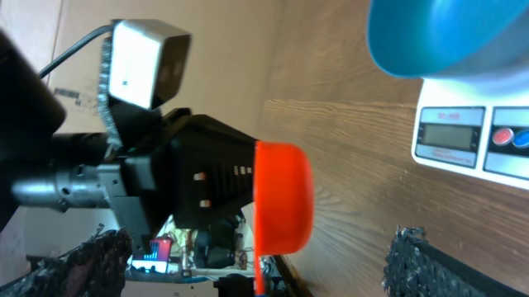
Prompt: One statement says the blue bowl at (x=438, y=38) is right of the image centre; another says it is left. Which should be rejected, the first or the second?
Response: The second

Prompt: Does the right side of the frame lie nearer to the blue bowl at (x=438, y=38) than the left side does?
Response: Yes

